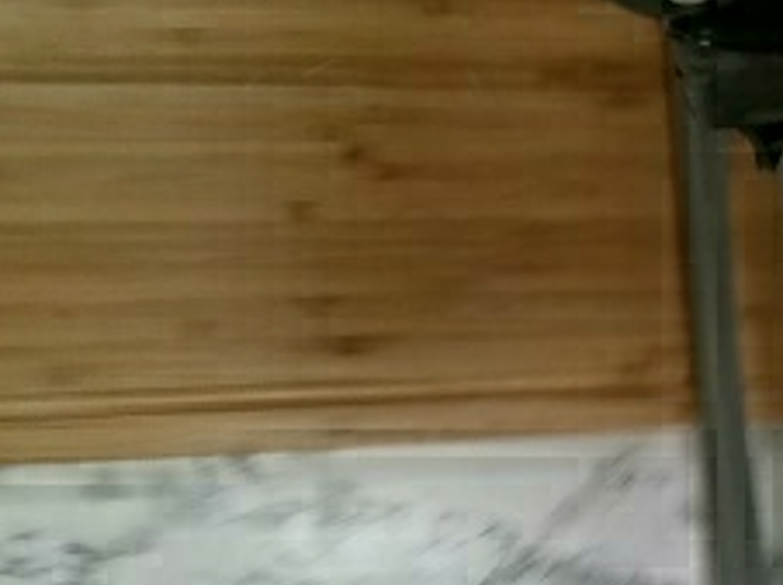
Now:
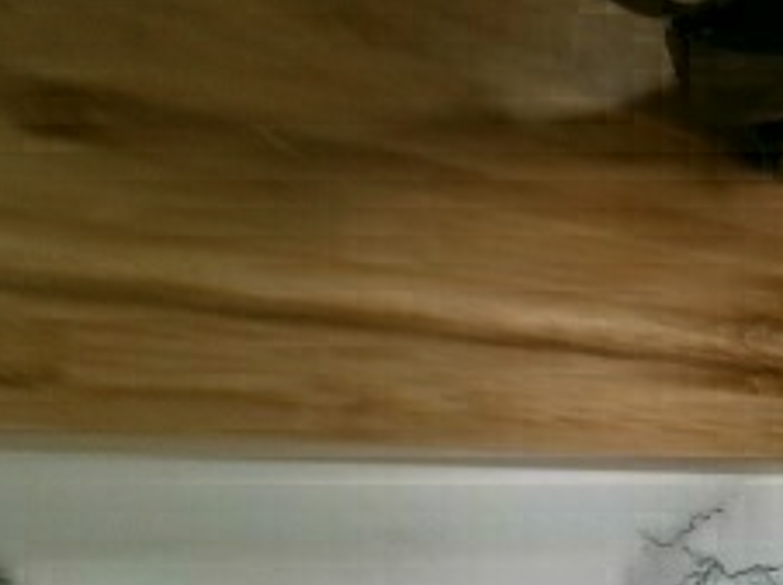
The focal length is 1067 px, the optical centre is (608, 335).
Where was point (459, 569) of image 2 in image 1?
[512, 477]
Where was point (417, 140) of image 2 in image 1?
[469, 324]
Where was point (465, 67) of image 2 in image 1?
[488, 289]
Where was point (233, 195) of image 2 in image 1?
[404, 360]
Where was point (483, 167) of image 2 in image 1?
[497, 328]
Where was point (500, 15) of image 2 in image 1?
[502, 263]
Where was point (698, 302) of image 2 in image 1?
[600, 364]
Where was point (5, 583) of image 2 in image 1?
[356, 488]
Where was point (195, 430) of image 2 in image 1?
[399, 440]
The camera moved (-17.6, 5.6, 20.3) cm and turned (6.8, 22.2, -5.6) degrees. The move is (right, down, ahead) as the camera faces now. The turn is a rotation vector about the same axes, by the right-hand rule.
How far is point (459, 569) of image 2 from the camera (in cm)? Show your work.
Match in image 1: (512, 477)
Lens distortion: small
With the camera's turn undone = (512, 477) rotated by (-6.8, -22.2, 5.6) degrees = (25, 602)
Shift in x = 25 - 459 = -434 px
Pixels from centre = 25 - 608 = -583 px
Depth = (focal length × move right - pixels from centre × move ahead) / shift = (1067 × (-17.6) - (-583) × 20.3) / (-434) = (-18779.2 - (-11834.9)) / (-434) = -6944.3 / (-434) = 16.0 cm
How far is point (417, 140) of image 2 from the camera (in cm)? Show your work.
Match in image 1: (469, 324)
Lens distortion: small
With the camera's turn undone = (469, 324) rotated by (-6.8, -22.2, 5.6) degrees = (-5, 422)
Shift in x = -5 - 417 = -422 px
Pixels from centre = -5 - 608 = -613 px
Depth = (focal length × move right - pixels from centre × move ahead) / shift = (1067 × (-17.6) - (-613) × 20.3) / (-422) = (-18779.2 - (-12443.9)) / (-422) = -6335.3 / (-422) = 15.0 cm
